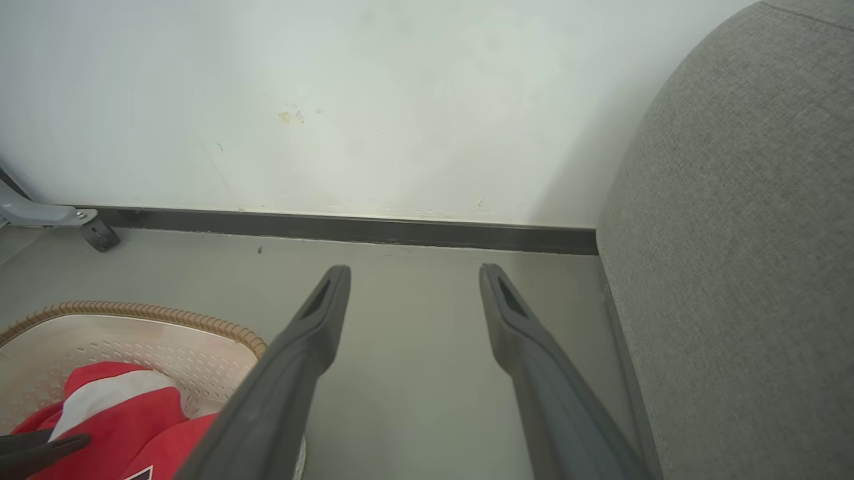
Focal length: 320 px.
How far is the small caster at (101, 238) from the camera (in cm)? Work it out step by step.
Physical size: about 5.5 cm
Opposite edges: (88, 222), (110, 248)
Size in the image = sqrt((110 - 88)^2 + (248 - 222)^2) = 34 px
Depth = focal length * physical size / size in the image = 320 * 5.5 / 34 = 51.8 cm
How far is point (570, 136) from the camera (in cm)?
35.3
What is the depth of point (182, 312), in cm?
26.4
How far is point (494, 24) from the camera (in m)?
0.29
